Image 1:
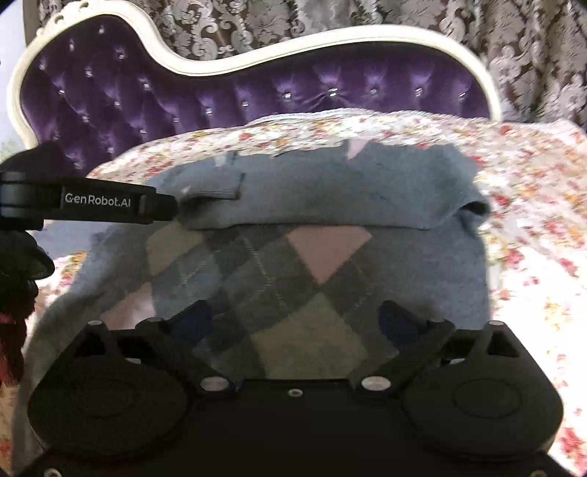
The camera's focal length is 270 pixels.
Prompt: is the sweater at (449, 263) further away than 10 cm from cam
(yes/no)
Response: Yes

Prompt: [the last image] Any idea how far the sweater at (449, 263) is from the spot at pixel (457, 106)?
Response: 46.4 cm

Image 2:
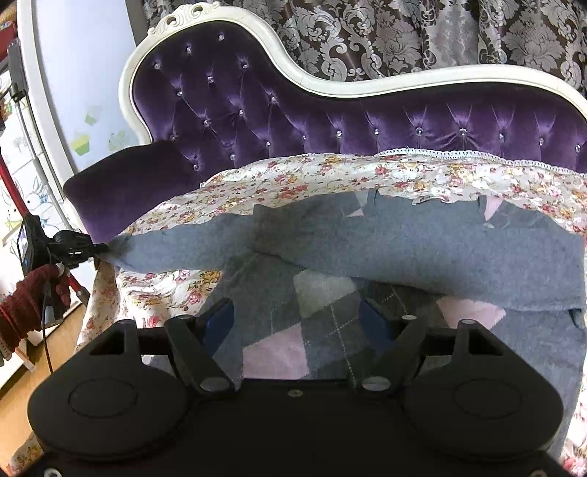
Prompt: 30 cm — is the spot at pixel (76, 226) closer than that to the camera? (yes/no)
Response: No

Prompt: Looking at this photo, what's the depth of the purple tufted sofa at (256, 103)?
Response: 61.8 cm

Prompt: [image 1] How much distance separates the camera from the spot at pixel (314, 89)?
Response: 48.7 cm

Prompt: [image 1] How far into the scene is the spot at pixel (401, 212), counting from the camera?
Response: 22.0 cm

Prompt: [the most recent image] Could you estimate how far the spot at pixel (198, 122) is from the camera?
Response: 64.4 cm

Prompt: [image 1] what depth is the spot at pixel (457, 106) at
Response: 44.8 cm

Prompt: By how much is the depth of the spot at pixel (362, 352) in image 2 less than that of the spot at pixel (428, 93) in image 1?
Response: 25.4 cm

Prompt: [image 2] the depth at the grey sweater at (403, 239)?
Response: 28.7 cm

